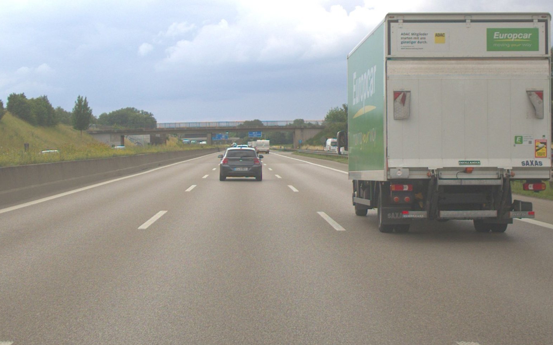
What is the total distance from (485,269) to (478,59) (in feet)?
12.3

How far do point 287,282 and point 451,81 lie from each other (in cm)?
524

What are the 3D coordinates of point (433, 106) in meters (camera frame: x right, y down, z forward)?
(2.19, -0.92, 17.05)

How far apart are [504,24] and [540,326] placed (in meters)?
8.05

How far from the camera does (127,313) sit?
428 inches

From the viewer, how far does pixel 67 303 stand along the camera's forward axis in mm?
11439

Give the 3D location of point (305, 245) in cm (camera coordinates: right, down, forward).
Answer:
(44, 107, 1809)

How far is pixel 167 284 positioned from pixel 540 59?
7.12 meters

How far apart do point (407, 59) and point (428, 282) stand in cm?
485

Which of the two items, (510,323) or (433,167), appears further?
(433,167)

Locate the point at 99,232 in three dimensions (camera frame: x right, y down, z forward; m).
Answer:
(-2.94, 0.99, 20.11)

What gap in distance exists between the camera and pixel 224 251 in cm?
1688

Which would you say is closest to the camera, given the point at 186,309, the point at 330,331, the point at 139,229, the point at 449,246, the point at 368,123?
the point at 330,331

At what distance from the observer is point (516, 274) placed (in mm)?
14214

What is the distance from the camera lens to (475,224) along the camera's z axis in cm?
1789

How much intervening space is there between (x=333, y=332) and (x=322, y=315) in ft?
3.29

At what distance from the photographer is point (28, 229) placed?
21.1 meters

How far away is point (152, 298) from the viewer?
11.9 m

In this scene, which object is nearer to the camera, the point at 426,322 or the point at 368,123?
the point at 426,322

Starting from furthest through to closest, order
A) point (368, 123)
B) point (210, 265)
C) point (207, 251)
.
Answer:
1. point (368, 123)
2. point (207, 251)
3. point (210, 265)

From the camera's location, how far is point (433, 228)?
19.3m

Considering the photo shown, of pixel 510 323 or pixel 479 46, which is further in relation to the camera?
pixel 479 46

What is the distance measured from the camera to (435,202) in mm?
17500
